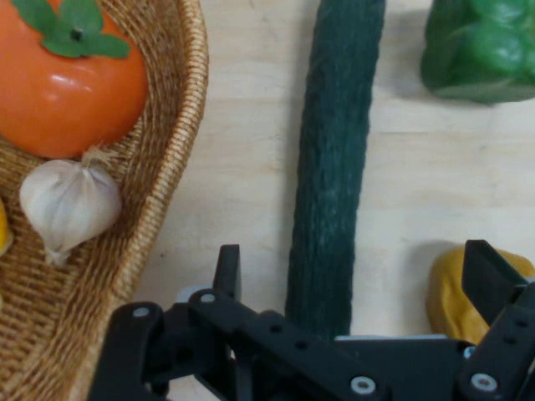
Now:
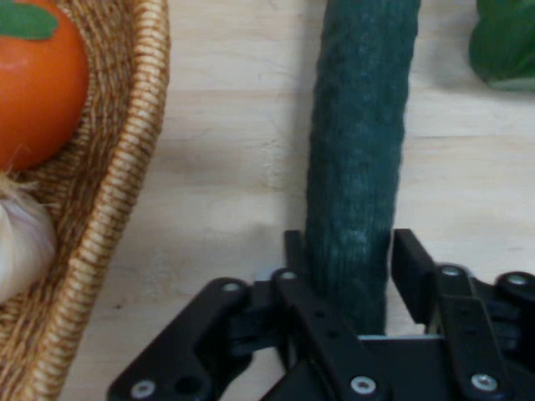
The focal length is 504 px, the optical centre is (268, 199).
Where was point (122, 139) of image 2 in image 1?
[179, 121]
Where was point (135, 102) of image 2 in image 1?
[187, 97]
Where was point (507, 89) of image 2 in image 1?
[448, 98]
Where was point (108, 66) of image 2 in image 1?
[156, 80]
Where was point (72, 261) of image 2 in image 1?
[148, 198]
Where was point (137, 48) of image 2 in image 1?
[189, 63]
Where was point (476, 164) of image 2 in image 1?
[426, 152]
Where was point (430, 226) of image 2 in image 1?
[393, 198]
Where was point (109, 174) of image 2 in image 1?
[171, 143]
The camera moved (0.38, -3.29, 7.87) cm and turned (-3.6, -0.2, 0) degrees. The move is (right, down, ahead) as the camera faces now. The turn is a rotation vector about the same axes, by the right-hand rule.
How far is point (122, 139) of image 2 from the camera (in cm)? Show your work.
In image 1: (179, 121)
Lens distortion: small
With the camera's turn undone = (179, 121) rotated by (3.6, 0.2, 0) degrees = (180, 88)
Shift in x = 180 - 122 = 58 px
Pixels from centre = 180 - 268 = -88 px
Depth = (focal length * move right - pixels from centre * move ahead) / shift = (504 * 0.38 - (-88) * 7.87) / 58 = (191.52 - (-692.56)) / 58 = 884.08 / 58 = 15.2 cm
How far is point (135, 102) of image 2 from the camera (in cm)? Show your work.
In image 1: (187, 97)
Lens distortion: small
With the camera's turn undone = (187, 97) rotated by (3.6, 0.2, 0) degrees = (188, 64)
Shift in x = 188 - 135 = 53 px
Pixels from centre = 188 - 268 = -80 px
Depth = (focal length * move right - pixels from centre * move ahead) / shift = (504 * 0.38 - (-80) * 7.87) / 53 = (191.52 - (-629.6)) / 53 = 821.12 / 53 = 15.5 cm
